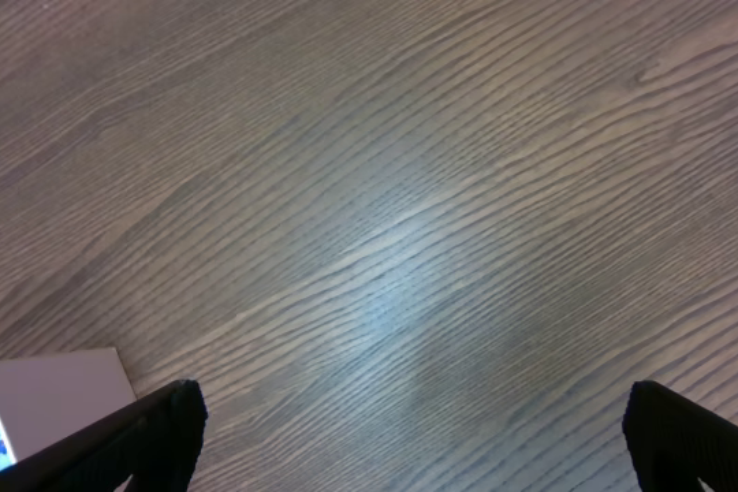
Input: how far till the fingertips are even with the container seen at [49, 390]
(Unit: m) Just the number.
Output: 0.139
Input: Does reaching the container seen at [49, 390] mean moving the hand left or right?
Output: left
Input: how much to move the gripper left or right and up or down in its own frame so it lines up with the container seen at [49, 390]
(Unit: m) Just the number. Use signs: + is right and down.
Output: [-0.225, 0.127]
